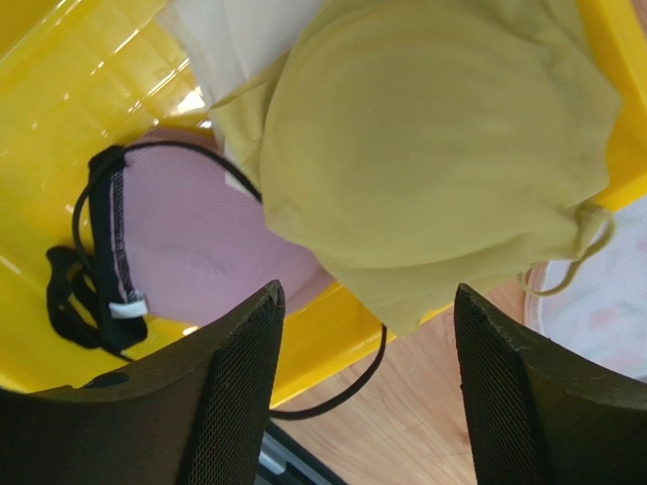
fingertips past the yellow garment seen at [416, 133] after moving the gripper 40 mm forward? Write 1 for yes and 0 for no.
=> 0
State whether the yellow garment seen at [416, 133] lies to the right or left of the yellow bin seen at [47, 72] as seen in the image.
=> right
